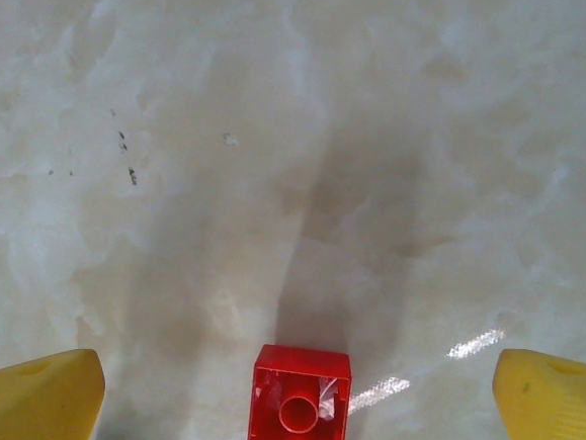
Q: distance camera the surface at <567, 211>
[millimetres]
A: 139 mm
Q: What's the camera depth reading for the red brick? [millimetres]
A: 137 mm
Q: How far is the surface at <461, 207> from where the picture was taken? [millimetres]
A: 142 mm
